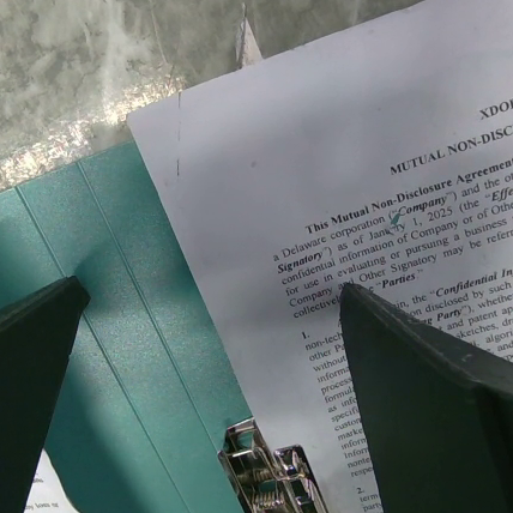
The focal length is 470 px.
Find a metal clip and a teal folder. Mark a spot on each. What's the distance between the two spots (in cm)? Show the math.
Metal clip: at (273, 483), depth ≈ 17.4 cm
Teal folder: at (149, 403), depth ≈ 16.5 cm
Offset across the image ≈ 5.6 cm
Depth offset = 17.4 − 16.5 = 0.9 cm
Total distance = √(offset across the image² + depth offset²) = √(5.6² + 0.9²) = 5.7 cm
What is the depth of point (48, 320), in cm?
12.4
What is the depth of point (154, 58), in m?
0.131
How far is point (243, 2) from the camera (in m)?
0.126
